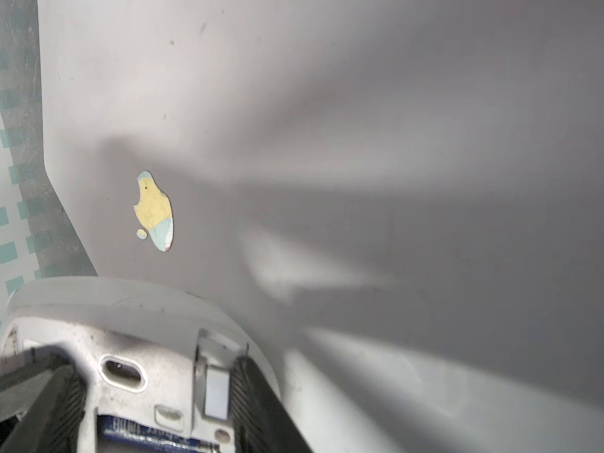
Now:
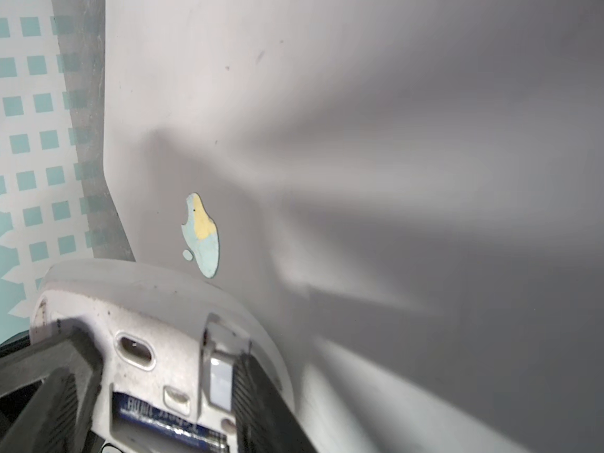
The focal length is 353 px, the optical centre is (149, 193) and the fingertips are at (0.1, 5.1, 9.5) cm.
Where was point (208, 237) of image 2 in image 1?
[164, 216]
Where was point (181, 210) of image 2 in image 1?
[132, 190]
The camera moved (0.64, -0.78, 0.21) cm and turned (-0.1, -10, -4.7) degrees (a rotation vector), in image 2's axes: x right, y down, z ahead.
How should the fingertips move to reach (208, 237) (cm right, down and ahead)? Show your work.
Match in image 1: (164, 216)
Lens distortion: small, but non-square pixels can throw off triangulation
Depth: about 14.4 cm
Right of the camera: about 2.4 cm
Down from the camera: about 1.6 cm
Offset = (right, down, depth) - fingertips = (2.4, 1.6, 14.4) - (0.1, 5.1, 9.5) = (2.3, -3.5, 4.9) cm
Is that point where the fingertips would close? no
